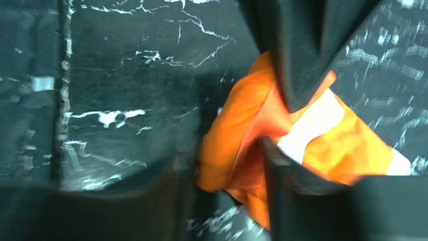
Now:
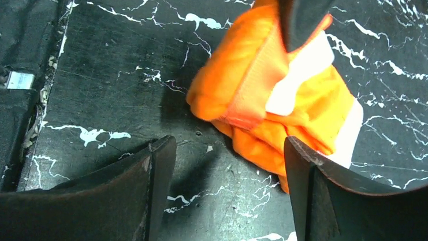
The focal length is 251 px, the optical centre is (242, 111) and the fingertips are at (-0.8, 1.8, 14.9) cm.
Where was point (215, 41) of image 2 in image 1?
[204, 14]
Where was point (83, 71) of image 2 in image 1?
[91, 65]
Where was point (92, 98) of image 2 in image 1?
[103, 86]
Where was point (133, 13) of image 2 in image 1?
[123, 6]
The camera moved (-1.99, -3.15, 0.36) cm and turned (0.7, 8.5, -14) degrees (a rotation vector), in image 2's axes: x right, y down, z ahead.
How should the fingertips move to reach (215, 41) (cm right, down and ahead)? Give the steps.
Match in image 1: (204, 14)
Lens distortion: small
Without the rotation = (204, 14) rotated by (-0.7, -8.5, 14) degrees = (191, 4)
Shift in y = 4 - 41 = -37 px
Pixels from centre = 4 - 111 = -107 px
Depth = (focal length × move down - pixels from centre × move ahead) / shift = (251 × (-3.15) - (-107) × 0.36) / (-37) = (-790.65 - (-38.52)) / (-37) = -752.13 / (-37) = 20.3 cm
Right of the camera = (x - centre x) × depth / focal length = (215 - 242) × 20.3 / 251 = -2.2 cm
Down from the camera = (y - centre y) × depth / focal length = (41 - 111) × 20.3 / 251 = -5.7 cm
From the fingertips = (right, down, depth) - fingertips = (-2.2, -5.7, 20.3) - (-0.8, 1.8, 14.9) = (-1.4, -7.5, 5.4) cm
Would closing now pinch that exact spot? no
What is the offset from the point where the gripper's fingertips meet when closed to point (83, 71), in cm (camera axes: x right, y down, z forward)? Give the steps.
Match in image 1: (91, 65)
Lens distortion: small
Without the rotation = (91, 65) rotated by (-0.7, -8.5, 14) degrees = (54, 20)
Shift in y = 20 - 71 = -51 px
Pixels from centre = 20 - 111 = -91 px
Depth = (focal length × move down - pixels from centre × move ahead) / shift = (251 × (-3.15) - (-91) × 0.36) / (-51) = (-790.65 - (-32.76)) / (-51) = -757.89 / (-51) = 14.9 cm
Right of the camera = (x - centre x) × depth / focal length = (83 - 242) × 14.9 / 251 = -9.4 cm
Down from the camera = (y - centre y) × depth / focal length = (71 - 111) × 14.9 / 251 = -2.4 cm
From the fingertips = (right, down, depth) - fingertips = (-9.4, -2.4, 14.9) - (-0.8, 1.8, 14.9) = (-8.6, -4.2, 0.0) cm
Would closing now pinch that exact spot? no
